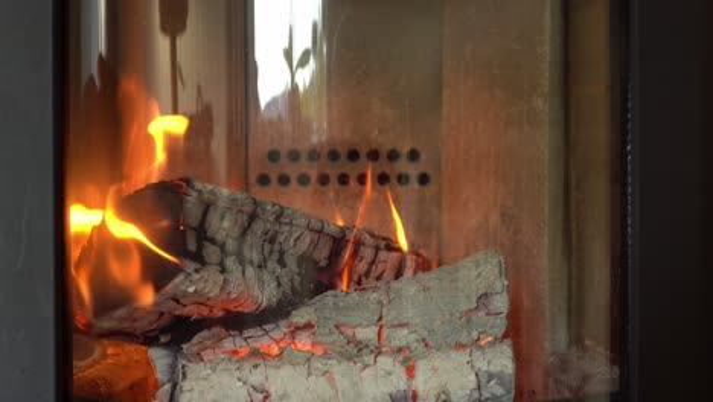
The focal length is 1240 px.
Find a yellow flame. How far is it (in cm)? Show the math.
Pixel: (355, 230)
Edge pixels: (342, 290), (370, 163)
Span in pixels = √((370 − 342)² + (290 − 163)²) = 130 px
True span ≈ 9.3 cm
Depth = focal length × true span ÷ span in pixels = 1240 × 9.3 ÷ 130 = 88.7 cm
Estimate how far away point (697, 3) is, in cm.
88.5
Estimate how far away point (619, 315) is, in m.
0.908
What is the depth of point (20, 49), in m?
0.813
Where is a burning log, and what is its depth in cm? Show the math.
Pixel: (229, 256)
Edge pixels: (76, 265), (427, 259)
Span in pixels = √((427 − 76)² + (265 − 259)²) = 351 px
True span ≈ 24.5 cm
Depth = focal length × true span ÷ span in pixels = 1240 × 24.5 ÷ 351 = 86.6 cm
